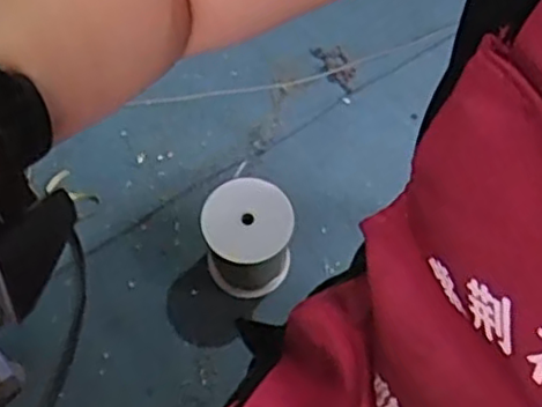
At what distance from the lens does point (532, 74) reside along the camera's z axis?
26.2 centimetres

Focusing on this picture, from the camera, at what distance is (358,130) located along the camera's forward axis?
50.08 inches

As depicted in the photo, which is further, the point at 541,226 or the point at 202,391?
the point at 202,391

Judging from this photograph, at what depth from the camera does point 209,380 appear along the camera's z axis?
108.4cm

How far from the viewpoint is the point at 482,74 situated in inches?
10.98

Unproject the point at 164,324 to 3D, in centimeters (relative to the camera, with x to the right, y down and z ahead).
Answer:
(-15.9, 18.1, 114.8)

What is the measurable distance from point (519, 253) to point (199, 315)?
34.06 inches

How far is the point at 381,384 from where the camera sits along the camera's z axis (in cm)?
40.6

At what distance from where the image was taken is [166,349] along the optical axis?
44.41 inches

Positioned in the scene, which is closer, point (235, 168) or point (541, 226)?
point (541, 226)

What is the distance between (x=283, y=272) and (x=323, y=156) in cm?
21.1

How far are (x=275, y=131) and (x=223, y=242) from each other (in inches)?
12.18

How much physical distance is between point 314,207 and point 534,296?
0.91 m

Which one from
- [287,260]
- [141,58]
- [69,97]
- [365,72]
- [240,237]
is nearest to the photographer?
[69,97]

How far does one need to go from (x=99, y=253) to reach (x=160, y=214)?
0.363 feet

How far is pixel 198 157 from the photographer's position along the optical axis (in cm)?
121.7

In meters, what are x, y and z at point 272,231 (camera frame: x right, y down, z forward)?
(0.002, 0.038, 1.030)

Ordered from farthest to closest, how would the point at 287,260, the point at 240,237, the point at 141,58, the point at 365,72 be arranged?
the point at 365,72, the point at 287,260, the point at 240,237, the point at 141,58

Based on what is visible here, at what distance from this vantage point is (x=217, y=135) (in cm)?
122.2

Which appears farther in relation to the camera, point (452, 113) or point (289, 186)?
point (289, 186)

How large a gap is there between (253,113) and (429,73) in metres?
0.33

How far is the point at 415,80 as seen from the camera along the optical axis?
133.0 cm

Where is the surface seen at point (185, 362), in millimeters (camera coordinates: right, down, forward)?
(-124, 231, 1110)
